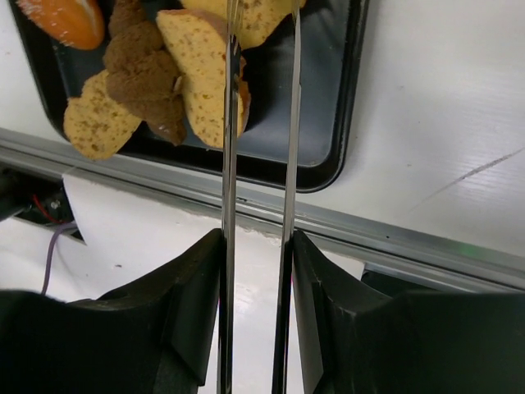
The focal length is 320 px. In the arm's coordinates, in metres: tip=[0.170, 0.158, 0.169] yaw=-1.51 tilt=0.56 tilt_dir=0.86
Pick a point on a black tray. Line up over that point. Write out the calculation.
Black tray: pixel (332, 26)
Where the gripper would land: (335, 142)
Gap right in the image ≈ -0.012 m
Gap up in the image ≈ 0.085 m
Image right, in the arm's axes = (cos(yaw), sin(yaw)) = (cos(-1.51), sin(-1.51)) = (0.061, -0.998)
Image up, in the arm's axes = (-sin(yaw), cos(yaw)) = (0.998, 0.061)
Move = gap right × image right + gap up × image up = -0.012 × (0.061, -0.998) + 0.085 × (0.998, 0.061) = (0.084, 0.017) m
Target = tip + move = (0.170, 0.158) + (0.084, 0.017) = (0.254, 0.175) m
Distance to move = √(0.084² + 0.017²) = 0.086 m
Lined up before moving (within 0.02 m)? 0.086 ≥ 0.02, so no
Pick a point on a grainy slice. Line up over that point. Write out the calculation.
Grainy slice: pixel (99, 125)
Where the gripper would land: (335, 142)
Gap right in the image ≈ -0.228 m
Gap up in the image ≈ -0.002 m
Image right, in the arm's axes = (cos(yaw), sin(yaw)) = (cos(-1.51), sin(-1.51)) = (0.061, -0.998)
Image up, in the arm's axes = (-sin(yaw), cos(yaw)) = (0.998, 0.061)
Move = gap right × image right + gap up × image up = -0.228 × (0.061, -0.998) + (-0.002) × (0.998, 0.061) = (-0.016, 0.227) m
Target = tip + move = (0.170, 0.158) + (-0.016, 0.227) = (0.154, 0.385) m
Distance to move = √((-0.016)² + 0.227²) = 0.228 m
Lined up before moving (within 0.02 m)? 0.228 ≥ 0.02, so no
